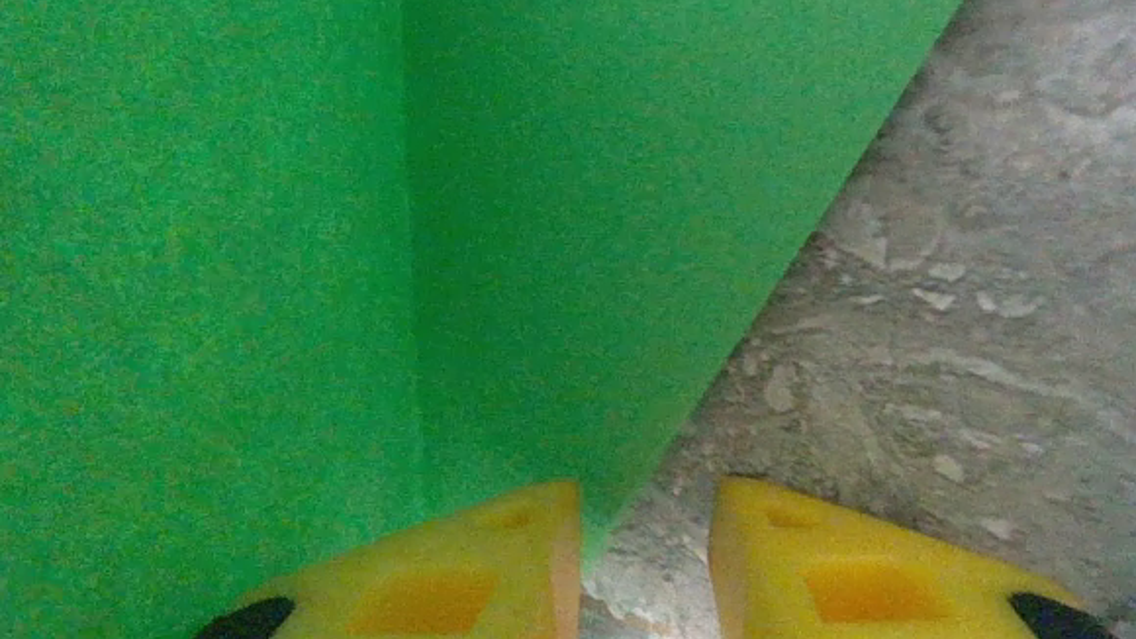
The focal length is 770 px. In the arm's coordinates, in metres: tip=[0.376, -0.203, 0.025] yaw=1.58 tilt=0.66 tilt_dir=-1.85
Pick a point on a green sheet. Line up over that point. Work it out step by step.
Green sheet: at (441, 93)
Going straight down, the gripper lands at: (675, 498)
Error right in the image ≈ -0.017 m
Error up in the image ≈ 0.051 m
Image right, in the arm's axes = (cos(yaw), sin(yaw)) = (cos(1.58), sin(1.58)) = (-0.009, 1.000)
Image up, in the arm's axes = (-sin(yaw), cos(yaw)) = (-1.000, -0.009)
Move = error right × image right + error up × image up = -0.017 × (-0.009, 1.000) + 0.051 × (-1.000, -0.009) = (-0.051, -0.017) m
New position = tip + move = (0.376, -0.203) + (-0.051, -0.017) = (0.325, -0.220) m
Length of the move = √((-0.051)² + (-0.017)²) = 0.054 m
Lined up before moving (within 0.02 m)? 0.054 ≥ 0.02, so no
